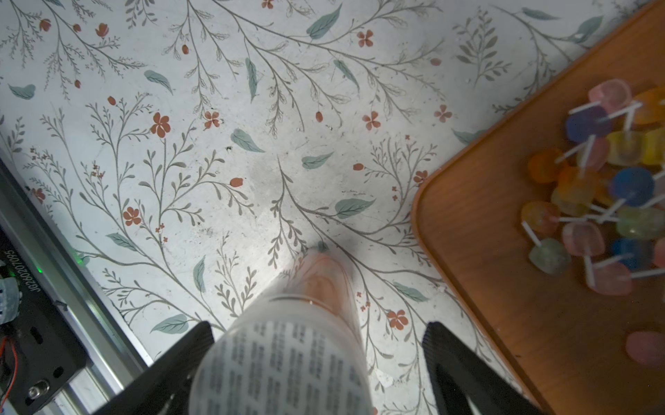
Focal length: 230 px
| side shift to align with the brown tray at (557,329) | Right 0.169 metres. |
| TCP to the brown tray along tool axis | 0.051 metres. |
